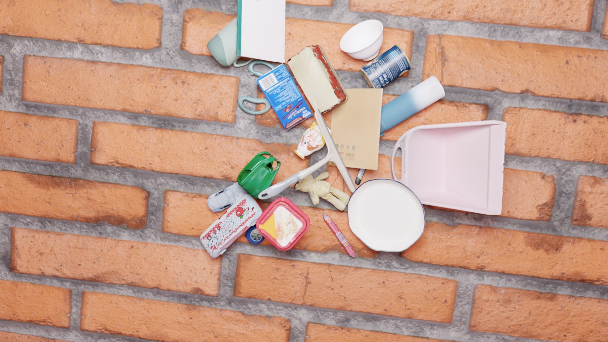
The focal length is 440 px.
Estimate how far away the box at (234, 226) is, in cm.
119.0
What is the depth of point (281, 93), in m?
1.15
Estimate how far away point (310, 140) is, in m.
1.14
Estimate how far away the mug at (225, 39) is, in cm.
115.2
